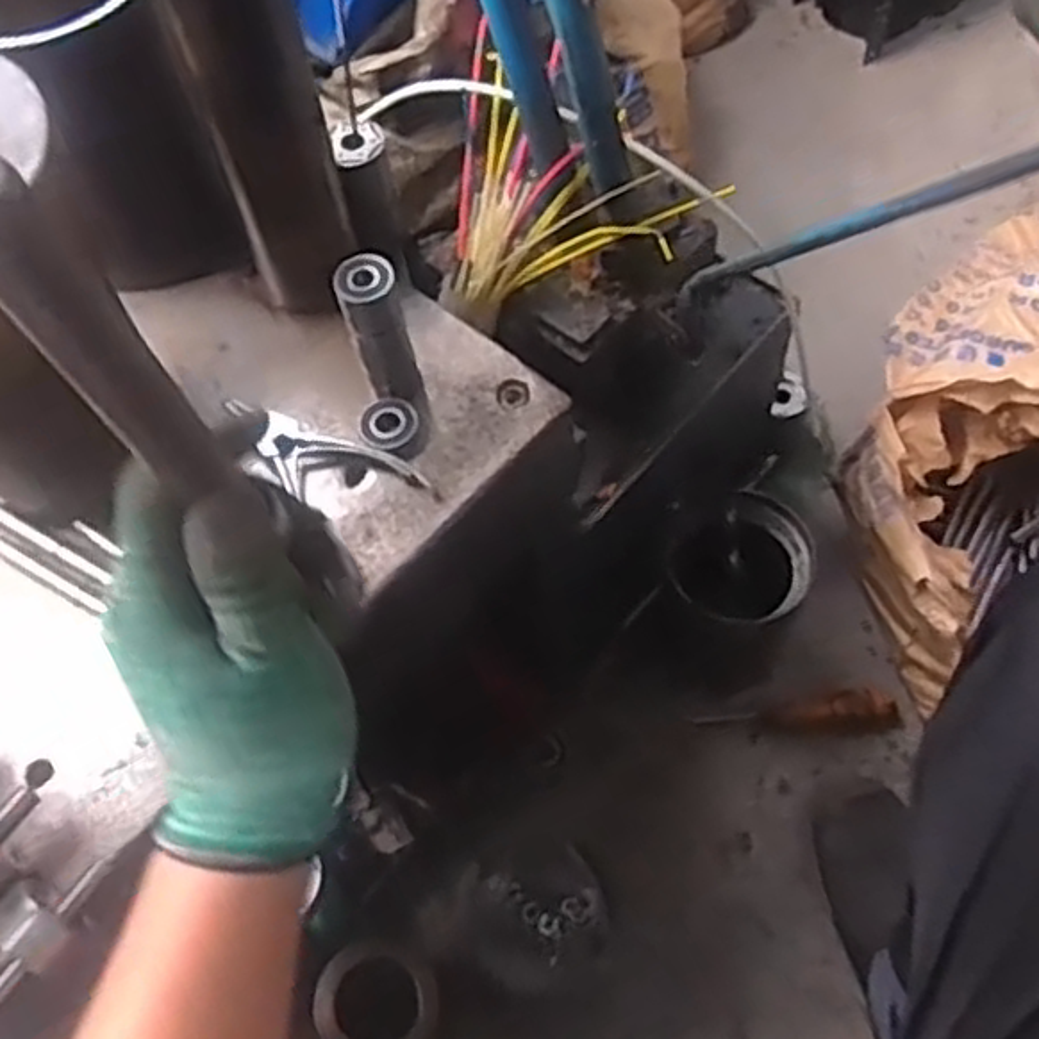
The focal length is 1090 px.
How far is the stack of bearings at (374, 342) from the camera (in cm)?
60.8
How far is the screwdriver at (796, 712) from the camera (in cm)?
97.0
